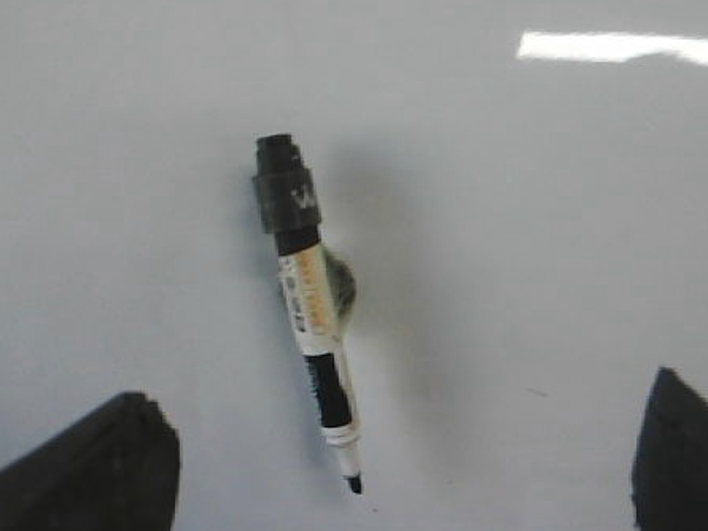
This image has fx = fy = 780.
[request] How far is the surface at (0, 527) to the whiteboard at (659, 280)?
[reply] around 26.2cm
[request] For this image, determine the depth of the whiteboard at (659, 280).
[reply] around 29.1cm
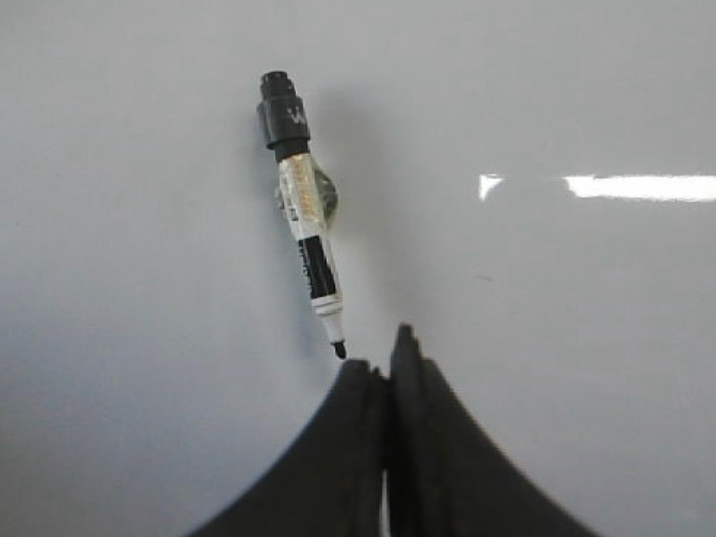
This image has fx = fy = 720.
[request] How far is the black-capped marker at (303, 230) to the surface at (609, 226)?
[reply] around 14.9cm
[request] For this image, determine the depth of the surface at (338, 37).
[reply] around 35.8cm
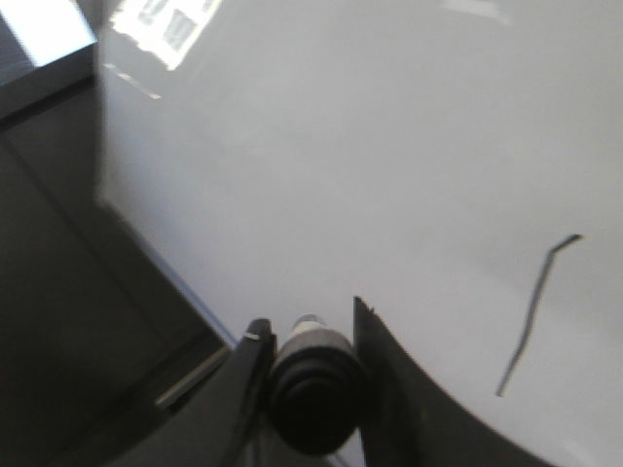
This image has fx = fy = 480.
[request] How far is the dark drop at (316, 401) to the surface at (240, 371)?
[reply] around 1.4cm
[request] For this image, determine the depth of the surface at (178, 320).
[reply] around 113.7cm
